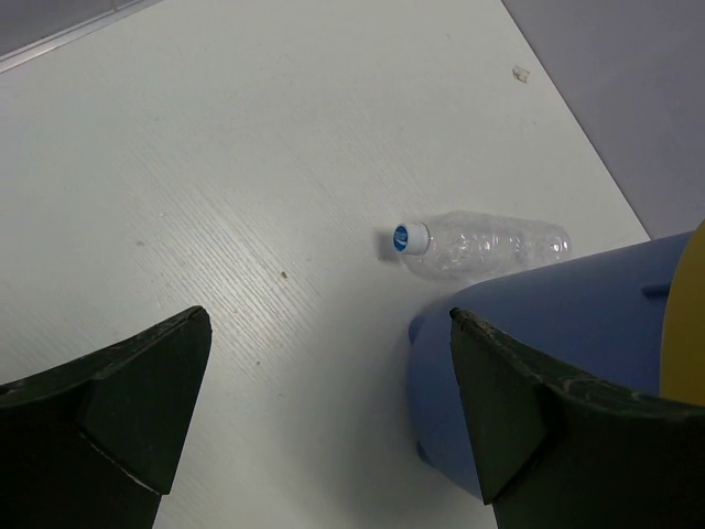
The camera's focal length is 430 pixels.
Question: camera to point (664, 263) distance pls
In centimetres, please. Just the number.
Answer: 22.4

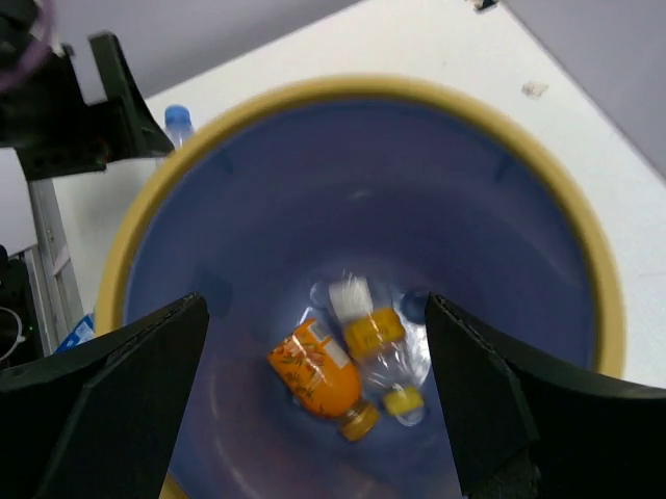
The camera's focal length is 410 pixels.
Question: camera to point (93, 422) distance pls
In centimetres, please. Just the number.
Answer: 7.9

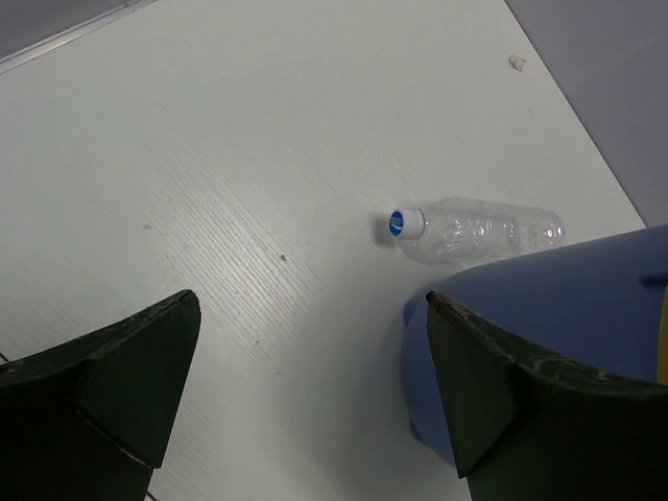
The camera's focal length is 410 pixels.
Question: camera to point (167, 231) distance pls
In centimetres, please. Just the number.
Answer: 34.4

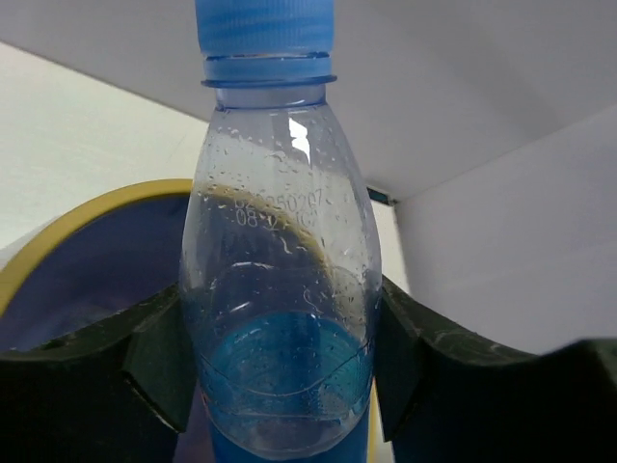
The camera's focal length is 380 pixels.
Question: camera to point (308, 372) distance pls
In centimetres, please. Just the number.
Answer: 10.2

